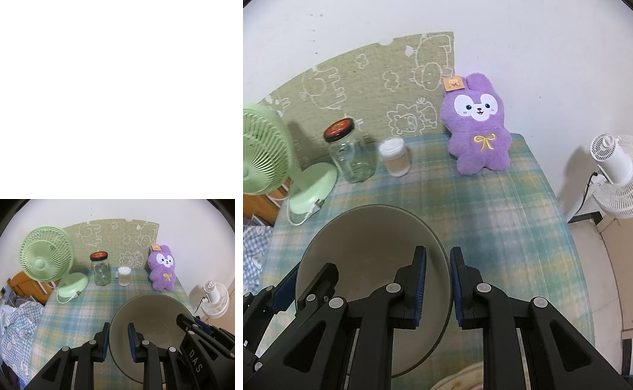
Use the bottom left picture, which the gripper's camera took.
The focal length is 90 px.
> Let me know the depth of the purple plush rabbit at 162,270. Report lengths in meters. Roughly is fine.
Estimated at 0.34 m.
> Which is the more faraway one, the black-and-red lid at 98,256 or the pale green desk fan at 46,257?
The black-and-red lid is further.
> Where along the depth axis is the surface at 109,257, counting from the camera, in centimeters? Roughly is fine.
The camera is 44 cm from the surface at 109,257.
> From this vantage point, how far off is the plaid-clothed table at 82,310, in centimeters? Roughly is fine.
The plaid-clothed table at 82,310 sits about 32 cm away.
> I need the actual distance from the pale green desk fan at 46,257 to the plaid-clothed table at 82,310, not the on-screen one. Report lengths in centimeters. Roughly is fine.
It's about 23 cm.
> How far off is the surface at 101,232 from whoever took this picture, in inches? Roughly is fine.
I'd say 13 in.
